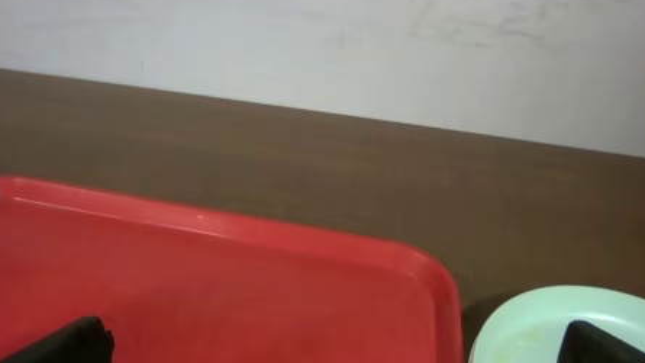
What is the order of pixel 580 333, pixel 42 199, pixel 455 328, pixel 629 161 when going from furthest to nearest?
pixel 629 161, pixel 42 199, pixel 455 328, pixel 580 333

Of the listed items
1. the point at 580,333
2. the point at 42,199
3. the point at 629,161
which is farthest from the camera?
the point at 629,161

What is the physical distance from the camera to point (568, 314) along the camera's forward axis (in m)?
0.32

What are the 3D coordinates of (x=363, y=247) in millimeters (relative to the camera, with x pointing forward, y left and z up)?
(369, -32, -51)

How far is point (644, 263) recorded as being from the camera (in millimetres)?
408

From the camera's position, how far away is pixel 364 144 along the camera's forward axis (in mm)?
564

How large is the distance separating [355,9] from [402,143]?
0.17 m

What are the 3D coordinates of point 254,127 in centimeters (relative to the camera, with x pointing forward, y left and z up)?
(58.3, 8.4, 6.8)

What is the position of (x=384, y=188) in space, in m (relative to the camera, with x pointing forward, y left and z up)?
(0.484, -0.064, -0.006)

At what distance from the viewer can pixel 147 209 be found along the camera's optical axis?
0.40 m

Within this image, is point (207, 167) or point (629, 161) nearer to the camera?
point (207, 167)

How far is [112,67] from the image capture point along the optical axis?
2.155ft

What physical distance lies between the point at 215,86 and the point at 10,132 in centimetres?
24.6

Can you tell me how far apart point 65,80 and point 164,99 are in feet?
0.51

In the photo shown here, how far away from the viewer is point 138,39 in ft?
2.07

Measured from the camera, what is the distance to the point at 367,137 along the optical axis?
1.919 ft

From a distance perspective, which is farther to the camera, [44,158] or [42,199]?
[44,158]

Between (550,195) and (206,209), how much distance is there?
1.167ft

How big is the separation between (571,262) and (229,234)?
0.959ft

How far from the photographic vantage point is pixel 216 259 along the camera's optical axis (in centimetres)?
36.3

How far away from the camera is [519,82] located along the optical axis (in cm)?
57.8

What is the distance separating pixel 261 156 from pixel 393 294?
236 millimetres

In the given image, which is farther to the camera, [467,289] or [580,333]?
[467,289]
